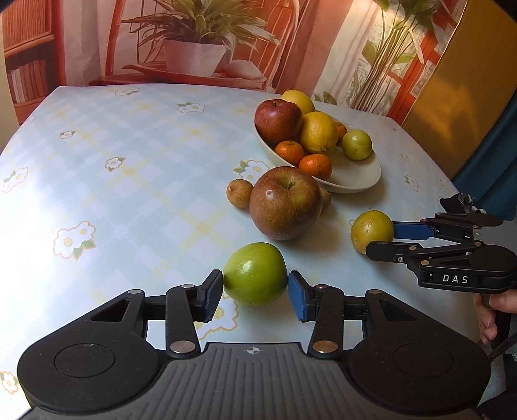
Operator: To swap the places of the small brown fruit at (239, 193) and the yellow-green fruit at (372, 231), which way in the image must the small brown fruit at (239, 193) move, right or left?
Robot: Right
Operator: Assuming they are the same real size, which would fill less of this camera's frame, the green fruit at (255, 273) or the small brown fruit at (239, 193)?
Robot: The small brown fruit
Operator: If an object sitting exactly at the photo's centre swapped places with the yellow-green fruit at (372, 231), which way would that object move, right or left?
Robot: Right
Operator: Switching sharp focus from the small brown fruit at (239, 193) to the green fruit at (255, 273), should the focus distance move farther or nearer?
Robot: Nearer
